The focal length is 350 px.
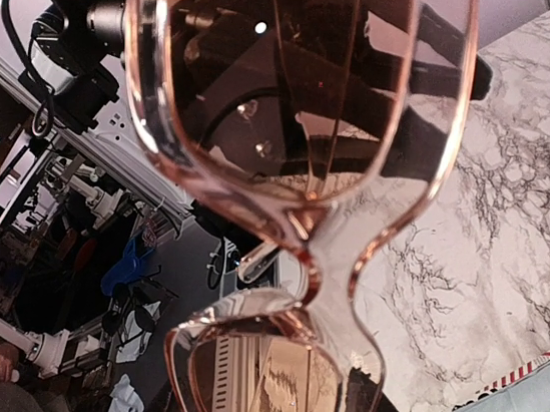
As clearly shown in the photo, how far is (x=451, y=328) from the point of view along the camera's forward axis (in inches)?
12.26

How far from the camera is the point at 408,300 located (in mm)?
364

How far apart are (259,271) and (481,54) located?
1.840ft

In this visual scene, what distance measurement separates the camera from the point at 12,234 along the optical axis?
2.601 metres

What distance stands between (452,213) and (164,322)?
54.8 cm

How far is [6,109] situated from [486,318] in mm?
1051

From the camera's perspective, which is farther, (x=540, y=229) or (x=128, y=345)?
(x=128, y=345)

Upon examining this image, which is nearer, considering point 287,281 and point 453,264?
point 453,264

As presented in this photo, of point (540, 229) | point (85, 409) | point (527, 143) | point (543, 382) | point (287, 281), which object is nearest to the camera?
point (543, 382)

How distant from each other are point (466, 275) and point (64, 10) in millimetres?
428

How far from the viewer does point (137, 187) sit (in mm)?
780

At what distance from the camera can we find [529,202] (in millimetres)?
327

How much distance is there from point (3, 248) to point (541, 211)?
3556 mm

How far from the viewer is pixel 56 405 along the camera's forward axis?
772 millimetres

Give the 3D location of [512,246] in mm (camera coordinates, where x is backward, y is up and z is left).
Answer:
(-316, -42, -260)

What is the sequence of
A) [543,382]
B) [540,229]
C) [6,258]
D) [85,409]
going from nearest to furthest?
1. [543,382]
2. [540,229]
3. [85,409]
4. [6,258]

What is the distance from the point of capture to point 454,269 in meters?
0.350

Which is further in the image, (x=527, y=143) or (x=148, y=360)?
(x=148, y=360)

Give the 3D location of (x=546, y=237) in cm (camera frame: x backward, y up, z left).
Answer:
(-29.1, -3.1, -29.2)

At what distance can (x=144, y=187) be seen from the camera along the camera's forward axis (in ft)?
2.574

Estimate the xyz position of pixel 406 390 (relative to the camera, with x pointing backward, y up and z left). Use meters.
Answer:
(-0.300, -0.186, -0.135)

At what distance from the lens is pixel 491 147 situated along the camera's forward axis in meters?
0.406

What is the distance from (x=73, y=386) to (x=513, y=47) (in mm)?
1268
